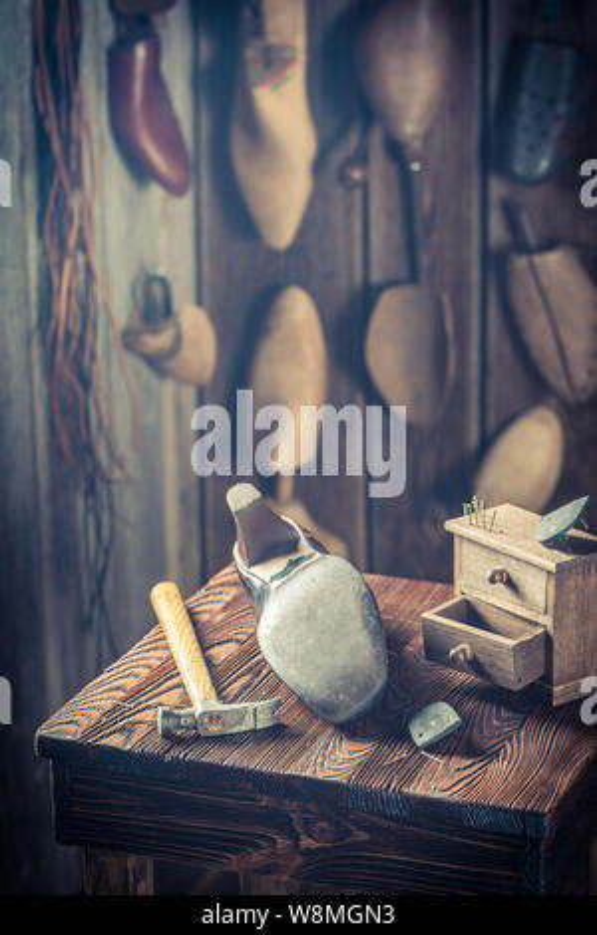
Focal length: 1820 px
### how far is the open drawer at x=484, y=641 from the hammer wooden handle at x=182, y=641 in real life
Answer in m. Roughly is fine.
0.3

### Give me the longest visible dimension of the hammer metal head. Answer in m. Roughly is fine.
0.1

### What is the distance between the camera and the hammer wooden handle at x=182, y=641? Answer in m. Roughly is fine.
1.8

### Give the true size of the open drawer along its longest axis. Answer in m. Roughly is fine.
0.1

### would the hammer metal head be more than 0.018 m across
yes

